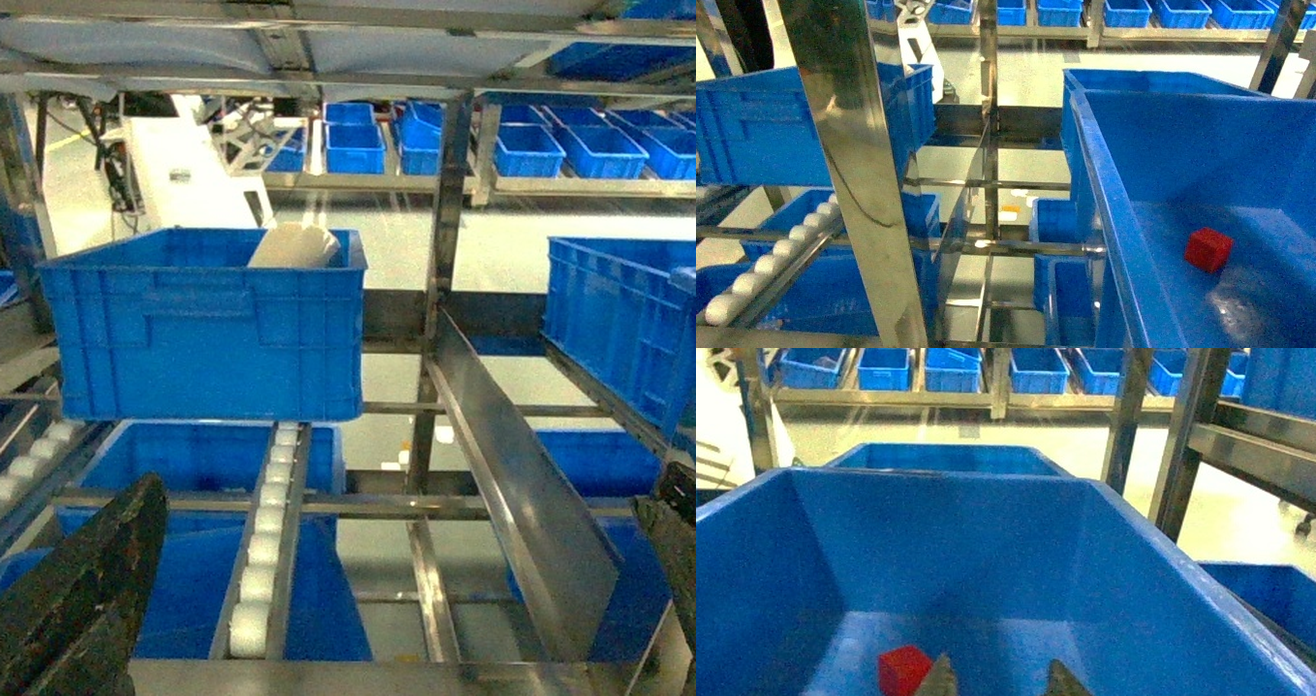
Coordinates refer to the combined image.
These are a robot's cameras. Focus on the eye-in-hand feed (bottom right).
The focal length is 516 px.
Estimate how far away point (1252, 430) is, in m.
0.750
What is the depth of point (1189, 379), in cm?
82.7
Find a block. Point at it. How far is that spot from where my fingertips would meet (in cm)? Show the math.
Where the fingertips would meet: at (997, 678), depth: about 10.1 cm
Block: at (904, 673), depth: about 43.3 cm
Forward = object depth - fingertip depth = 43.3 - 10.1 = 33.2 cm
Right of the fingertips: about -4.9 cm
Down from the fingertips: about 7.1 cm
Total distance = sqrt(forward^2 + right^2 + down^2) = sqrt(33.2^2 + (-4.9)^2 + 7.1^2) = 34.3 cm
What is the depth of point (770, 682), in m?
0.471
